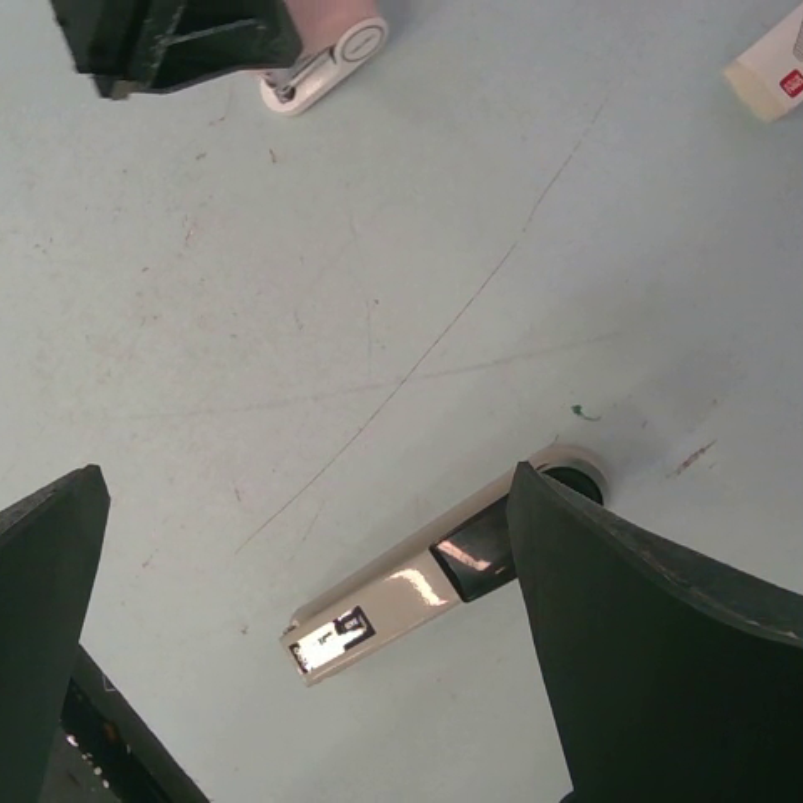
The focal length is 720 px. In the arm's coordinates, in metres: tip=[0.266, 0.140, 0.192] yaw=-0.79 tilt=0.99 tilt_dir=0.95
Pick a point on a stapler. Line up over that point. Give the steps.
Stapler: pixel (450, 564)
Going straight down, the gripper lands at: (411, 469)
Error right in the image ≈ 0.021 m
Error up in the image ≈ -0.035 m
Image right, in the arm's axes = (cos(yaw), sin(yaw)) = (cos(-0.79), sin(-0.79)) = (0.704, -0.710)
Image up, in the arm's axes = (-sin(yaw), cos(yaw)) = (0.710, 0.704)
Move = error right * image right + error up * image up = 0.021 * (0.704, -0.710) + (-0.035) * (0.710, 0.704) = (-0.010, -0.040) m
Target = tip + move = (0.266, 0.140) + (-0.010, -0.040) = (0.256, 0.100) m
Distance to move = sqrt((-0.010)^2 + (-0.040)^2) = 0.041 m
Lined up before the move (within 0.02 m)? 0.041 >= 0.02, so no
